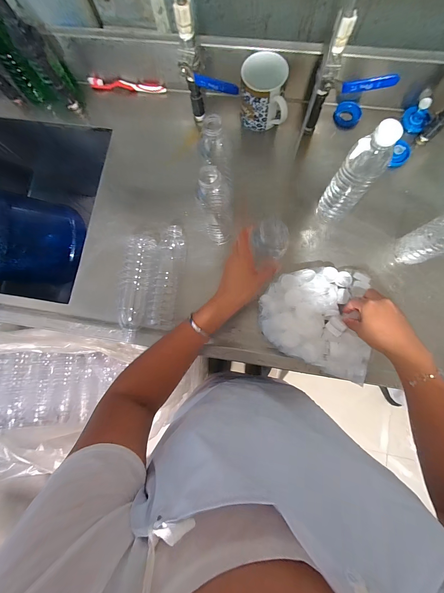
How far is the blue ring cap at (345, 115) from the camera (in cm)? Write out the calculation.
Edge pixels: (347, 100), (347, 130)
Real size across the line of sight ≈ 6.6 cm
Apparent size = 130 − 100 = 30 px
Focal length ≈ 250 px
Distance from the camera = focal length × real size ÷ apparent size = 250 × 6.6 ÷ 30 = 55.0 cm
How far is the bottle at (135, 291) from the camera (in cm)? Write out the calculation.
Edge pixels: (148, 230), (128, 337)
Real size across the line of sight ≈ 22.7 cm
Apparent size = √((148 − 128)² + (337 − 230)²) = 109 px
Distance from the camera = focal length × real size ÷ apparent size = 250 × 22.7 ÷ 109 = 52.1 cm
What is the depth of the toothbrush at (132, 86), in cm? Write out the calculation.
Edge pixels: (88, 82), (166, 87)
Real size across the line of sight ≈ 18.8 cm
Apparent size = √((166 − 88)² + (87 − 82)²) = 78 px
Distance from the camera = focal length × real size ÷ apparent size = 250 × 18.8 ÷ 78 = 60.3 cm
